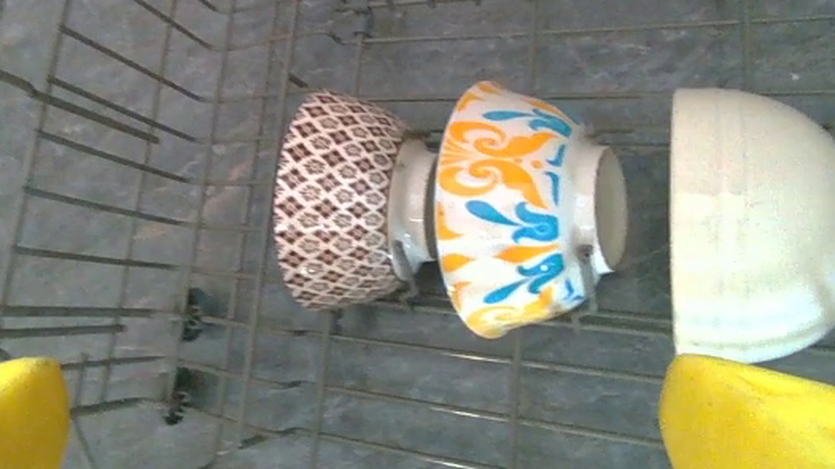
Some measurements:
(1) Which is it in the photo: is the brown-and-white patterned bowl at (342, 140) to the left or to the right of the orange-and-blue floral bowl at (530, 204)?
Solution: Left.
(2) In the direction the gripper is pointing, would moving 7 cm take the fingertips beyond the orange-and-blue floral bowl at (530, 204)?
Solution: No.
